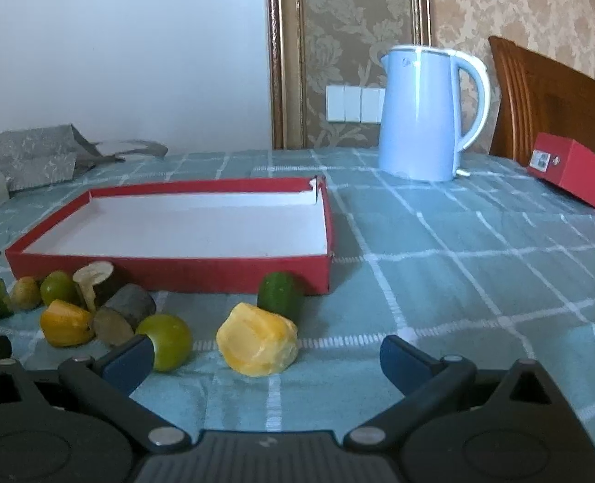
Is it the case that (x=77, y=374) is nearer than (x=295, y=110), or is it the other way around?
(x=77, y=374)

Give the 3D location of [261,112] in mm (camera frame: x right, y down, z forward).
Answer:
(-91, -344, 867)

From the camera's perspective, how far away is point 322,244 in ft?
1.088

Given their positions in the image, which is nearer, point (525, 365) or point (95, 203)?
point (525, 365)

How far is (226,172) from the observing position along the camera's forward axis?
58.3 centimetres

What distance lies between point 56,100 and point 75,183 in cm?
44.2

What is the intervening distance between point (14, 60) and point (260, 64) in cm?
78.1

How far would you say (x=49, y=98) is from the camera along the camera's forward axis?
750 millimetres

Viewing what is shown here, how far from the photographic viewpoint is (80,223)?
0.385 m

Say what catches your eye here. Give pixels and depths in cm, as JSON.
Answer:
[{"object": "cucumber stub", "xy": [279, 294], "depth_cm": 22.0}, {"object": "green tomato", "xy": [167, 341], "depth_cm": 17.9}]

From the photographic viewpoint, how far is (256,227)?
36.9cm

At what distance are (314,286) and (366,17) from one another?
754 millimetres

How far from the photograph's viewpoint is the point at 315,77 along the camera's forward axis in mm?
760

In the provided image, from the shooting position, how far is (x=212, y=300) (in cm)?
25.8

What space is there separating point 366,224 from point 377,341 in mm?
189

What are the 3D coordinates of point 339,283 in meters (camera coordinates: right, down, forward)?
(0.035, 0.034, 0.282)

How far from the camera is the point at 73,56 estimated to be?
2.345 ft

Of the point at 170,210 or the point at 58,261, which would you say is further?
the point at 170,210
